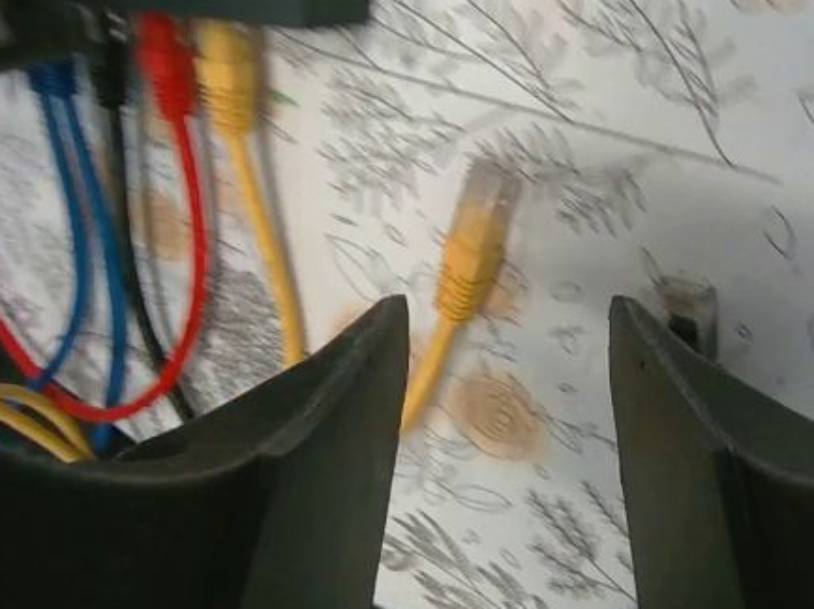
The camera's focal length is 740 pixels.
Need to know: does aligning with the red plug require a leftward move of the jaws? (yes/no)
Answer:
yes
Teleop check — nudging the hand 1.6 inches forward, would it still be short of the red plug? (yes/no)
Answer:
yes
